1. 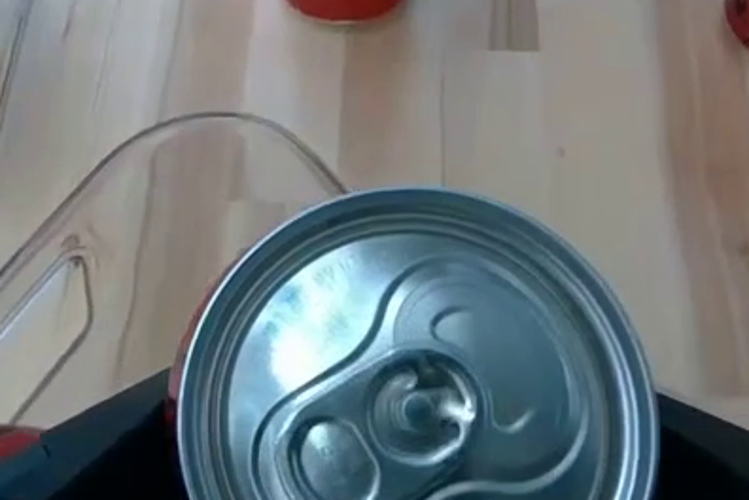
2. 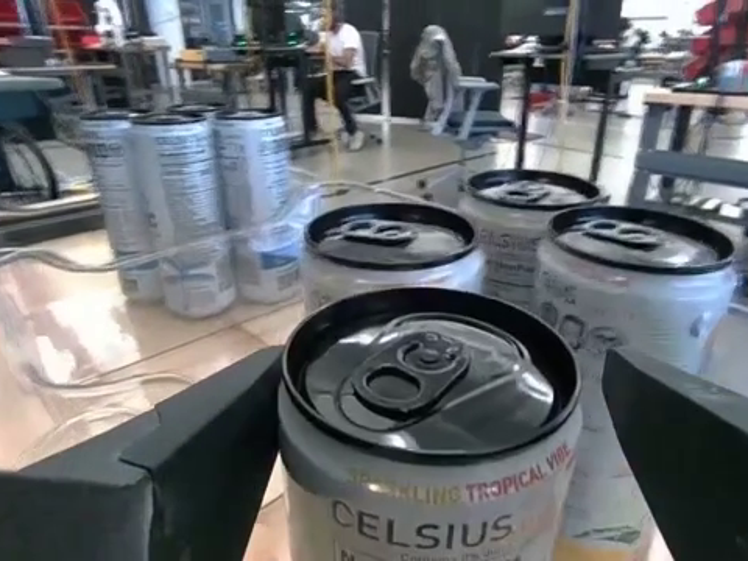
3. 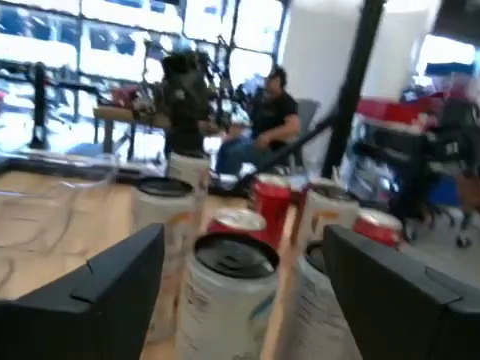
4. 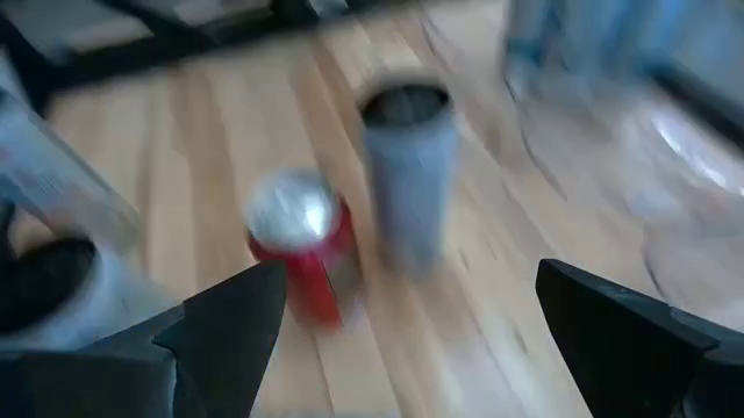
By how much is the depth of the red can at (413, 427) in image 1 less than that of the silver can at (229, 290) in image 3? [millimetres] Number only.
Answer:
115
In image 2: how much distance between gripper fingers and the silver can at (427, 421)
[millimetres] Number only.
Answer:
27
